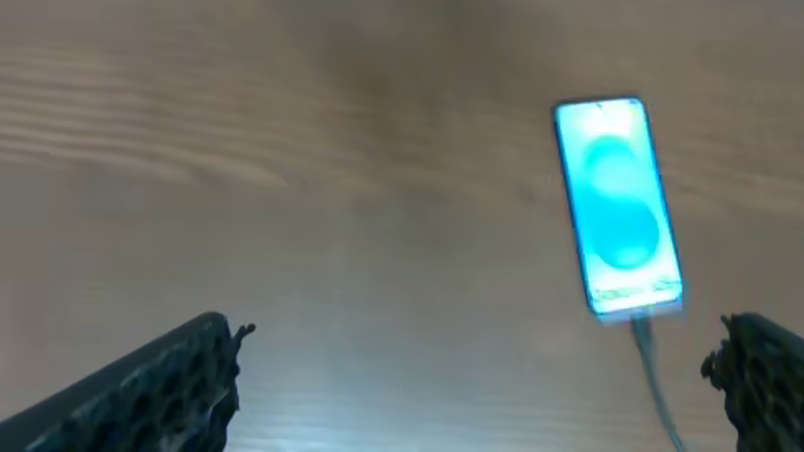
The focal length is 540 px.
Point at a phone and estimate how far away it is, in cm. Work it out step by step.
Location: (615, 195)
Edges: (598, 100), (639, 315)
Size in pixels = √((639 - 598)² + (315 - 100)²) = 219 px
Real size ≈ 16.3 cm
Depth = focal length × real size / size in pixels = 540 × 16.3 / 219 = 40.2 cm
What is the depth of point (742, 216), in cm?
42.5
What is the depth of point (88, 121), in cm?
35.2
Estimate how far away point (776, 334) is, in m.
0.082
